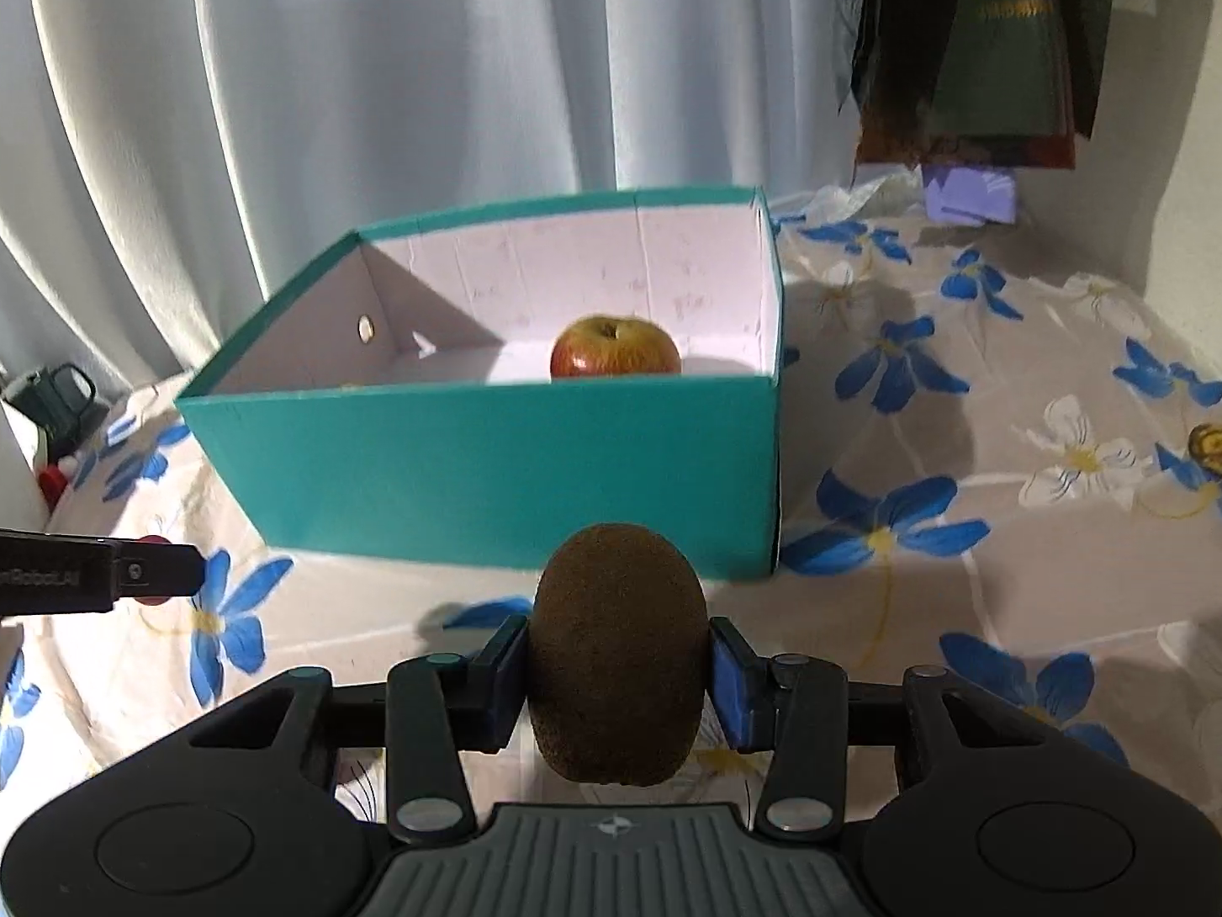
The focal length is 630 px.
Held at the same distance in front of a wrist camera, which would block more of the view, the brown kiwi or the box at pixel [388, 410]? The box.
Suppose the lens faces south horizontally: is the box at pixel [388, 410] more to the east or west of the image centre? East.
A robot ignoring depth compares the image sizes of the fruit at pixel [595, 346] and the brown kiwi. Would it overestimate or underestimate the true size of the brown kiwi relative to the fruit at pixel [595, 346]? Overestimate.
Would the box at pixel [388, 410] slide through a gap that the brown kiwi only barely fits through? No.
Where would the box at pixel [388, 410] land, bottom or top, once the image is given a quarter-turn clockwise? Top.
